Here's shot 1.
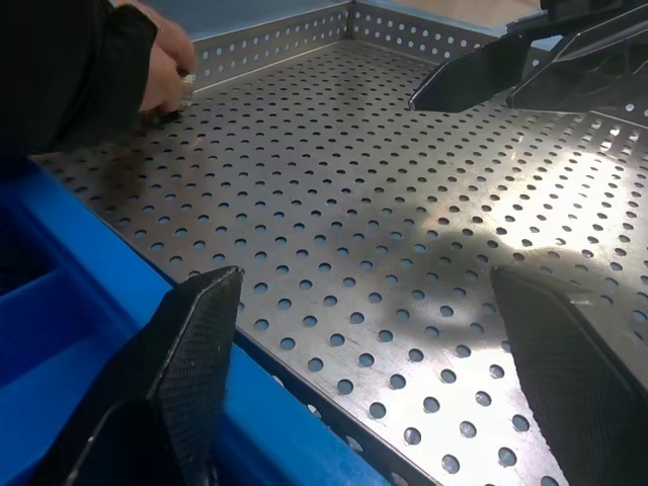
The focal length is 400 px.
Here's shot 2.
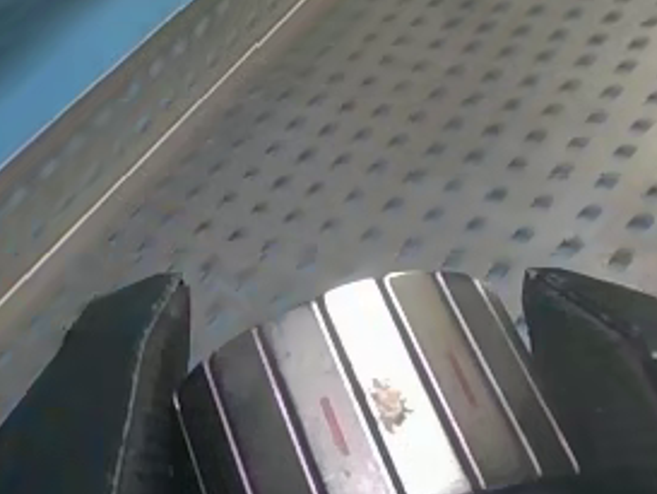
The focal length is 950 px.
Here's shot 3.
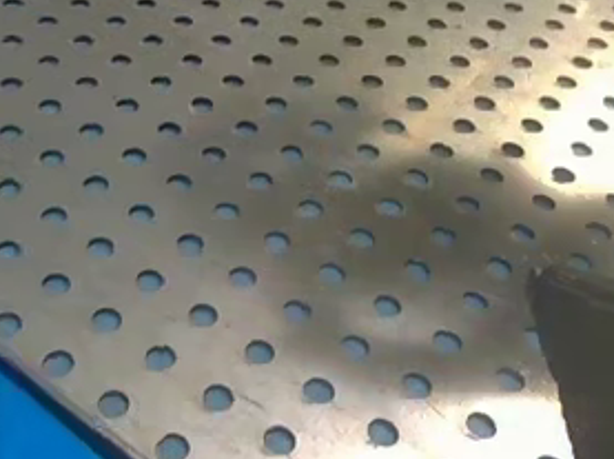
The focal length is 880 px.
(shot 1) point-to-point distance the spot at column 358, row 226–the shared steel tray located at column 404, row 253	1.2 inches
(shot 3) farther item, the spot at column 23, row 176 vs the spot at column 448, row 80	the spot at column 448, row 80
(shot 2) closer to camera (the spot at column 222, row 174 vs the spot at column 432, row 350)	the spot at column 432, row 350
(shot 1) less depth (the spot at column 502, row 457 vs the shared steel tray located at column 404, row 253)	the spot at column 502, row 457
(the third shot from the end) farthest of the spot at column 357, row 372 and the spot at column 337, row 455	the spot at column 357, row 372
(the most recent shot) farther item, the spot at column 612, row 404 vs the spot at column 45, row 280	the spot at column 45, row 280
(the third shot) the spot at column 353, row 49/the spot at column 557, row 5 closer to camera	the spot at column 353, row 49
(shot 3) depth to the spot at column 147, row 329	7.3 inches
